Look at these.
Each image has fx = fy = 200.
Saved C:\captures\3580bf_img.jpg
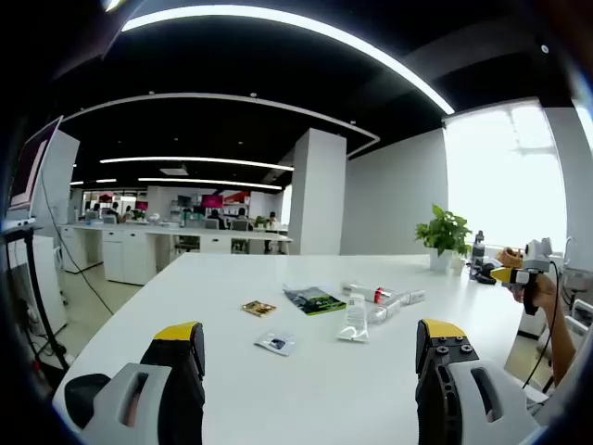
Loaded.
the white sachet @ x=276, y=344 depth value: 28.5cm.
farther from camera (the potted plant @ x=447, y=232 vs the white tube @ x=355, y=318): The potted plant.
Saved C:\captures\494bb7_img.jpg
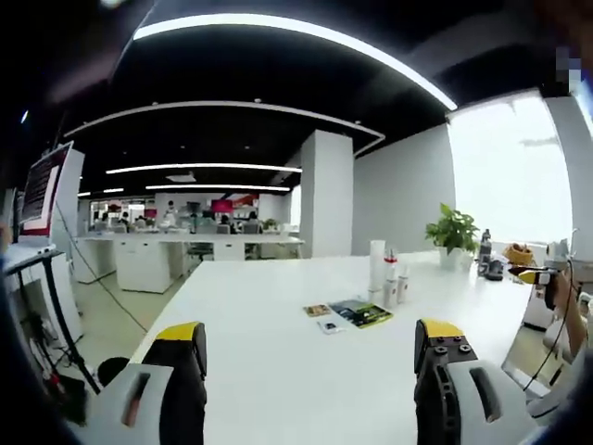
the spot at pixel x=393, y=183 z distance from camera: 294.4cm.
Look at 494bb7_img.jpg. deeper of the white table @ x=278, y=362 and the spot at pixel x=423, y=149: The spot at pixel x=423, y=149.
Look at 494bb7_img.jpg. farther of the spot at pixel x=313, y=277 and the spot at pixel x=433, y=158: The spot at pixel x=433, y=158.
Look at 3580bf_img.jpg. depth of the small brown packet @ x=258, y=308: 41.8cm.
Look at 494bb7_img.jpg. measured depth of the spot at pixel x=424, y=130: 229.8cm.
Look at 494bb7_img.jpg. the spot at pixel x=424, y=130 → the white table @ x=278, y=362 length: 328.6cm.
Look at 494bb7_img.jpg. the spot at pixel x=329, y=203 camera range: 274.3cm.
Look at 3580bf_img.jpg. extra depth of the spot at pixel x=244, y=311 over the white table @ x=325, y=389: 20.4cm.
